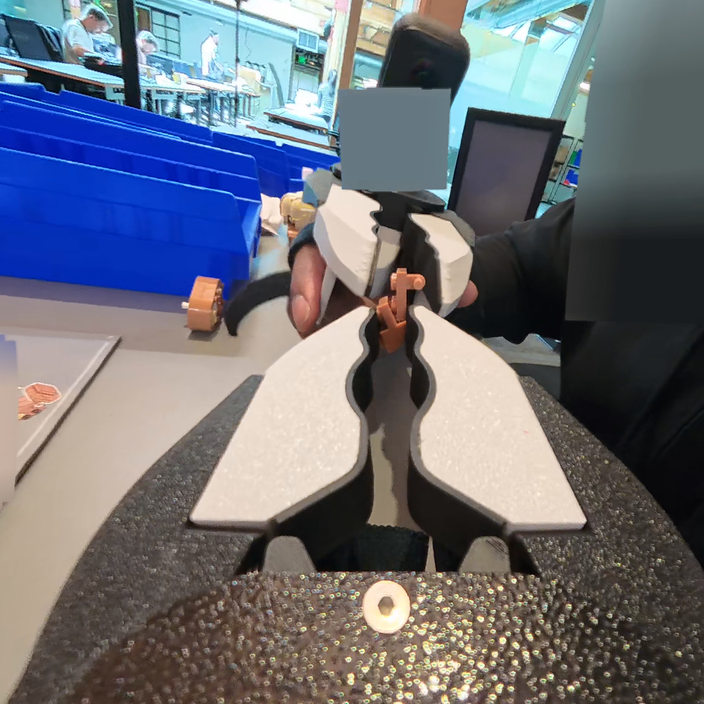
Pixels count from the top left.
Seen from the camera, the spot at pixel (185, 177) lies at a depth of 0.48 m.
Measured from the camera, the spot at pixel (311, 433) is 0.08 m away.
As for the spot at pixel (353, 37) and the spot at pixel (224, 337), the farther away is the spot at pixel (353, 37).
